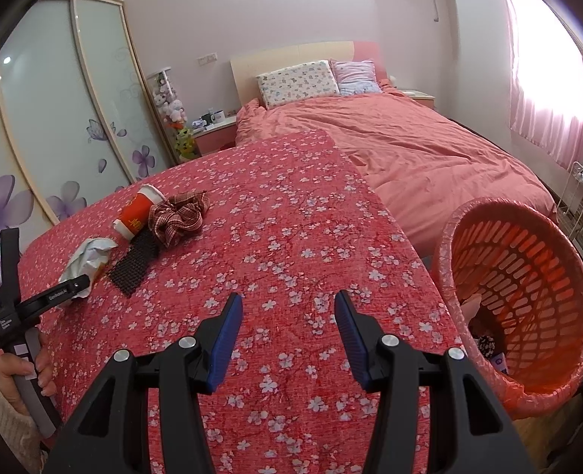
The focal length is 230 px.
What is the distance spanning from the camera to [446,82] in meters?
1.840

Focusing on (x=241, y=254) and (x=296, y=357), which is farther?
(x=241, y=254)

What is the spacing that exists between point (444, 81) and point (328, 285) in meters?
3.072

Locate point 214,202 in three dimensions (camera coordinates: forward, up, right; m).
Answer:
(0.298, 0.046, -0.104)

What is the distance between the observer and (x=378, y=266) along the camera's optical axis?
0.600 feet

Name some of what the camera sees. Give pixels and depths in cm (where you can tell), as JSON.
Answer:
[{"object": "pink bed", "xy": [422, 145], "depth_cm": 86.3}, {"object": "flowered wardrobe", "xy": [64, 126]}, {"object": "orange trash basket", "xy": [516, 303]}]

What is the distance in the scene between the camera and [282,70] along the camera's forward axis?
1584 mm

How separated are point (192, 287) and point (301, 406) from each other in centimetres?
14.2

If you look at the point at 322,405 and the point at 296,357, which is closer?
the point at 322,405

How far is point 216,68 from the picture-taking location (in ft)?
5.272

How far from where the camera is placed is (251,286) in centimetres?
19.1

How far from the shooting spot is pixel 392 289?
165 millimetres

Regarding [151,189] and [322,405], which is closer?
[322,405]

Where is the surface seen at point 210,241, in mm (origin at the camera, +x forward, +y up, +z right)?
(242, -5, -88)

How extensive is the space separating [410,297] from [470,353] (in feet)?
0.226

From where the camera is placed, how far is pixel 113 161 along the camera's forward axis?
118.4cm

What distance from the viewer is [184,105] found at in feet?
5.770

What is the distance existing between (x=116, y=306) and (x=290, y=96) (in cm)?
189.9
